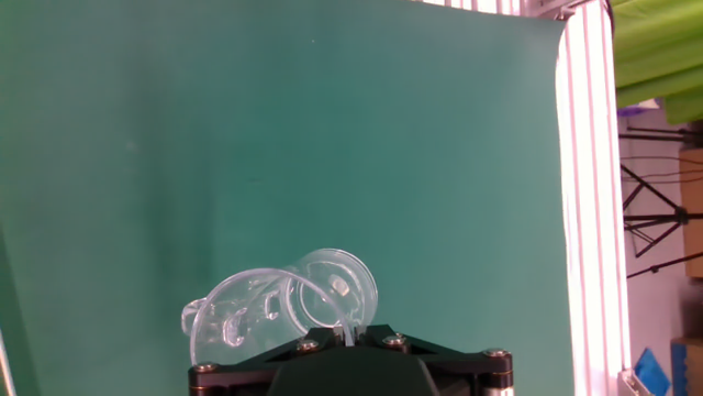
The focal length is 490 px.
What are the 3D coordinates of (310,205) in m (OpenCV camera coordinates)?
(-0.044, 0.000, 0.478)

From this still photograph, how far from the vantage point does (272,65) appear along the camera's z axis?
461 millimetres

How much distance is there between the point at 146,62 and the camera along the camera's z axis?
0.41 meters

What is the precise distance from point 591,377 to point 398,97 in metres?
0.47

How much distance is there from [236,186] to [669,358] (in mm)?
2472

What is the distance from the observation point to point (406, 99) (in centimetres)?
53.6

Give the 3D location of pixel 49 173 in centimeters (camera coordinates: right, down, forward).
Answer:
(-22.9, -2.4, 37.3)

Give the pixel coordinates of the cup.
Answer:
(288, 310)

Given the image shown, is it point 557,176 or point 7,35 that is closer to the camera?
point 7,35

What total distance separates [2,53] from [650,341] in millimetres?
2512

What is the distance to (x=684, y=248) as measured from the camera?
7.053ft

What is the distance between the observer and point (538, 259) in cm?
63.1

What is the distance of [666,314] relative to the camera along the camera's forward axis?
2.26 m

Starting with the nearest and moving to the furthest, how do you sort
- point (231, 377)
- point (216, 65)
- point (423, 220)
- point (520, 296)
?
point (231, 377) < point (216, 65) < point (423, 220) < point (520, 296)

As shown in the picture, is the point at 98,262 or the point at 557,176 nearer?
the point at 98,262

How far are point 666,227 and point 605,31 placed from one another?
5.205 feet

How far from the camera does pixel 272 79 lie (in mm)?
461

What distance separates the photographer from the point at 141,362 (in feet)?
1.32
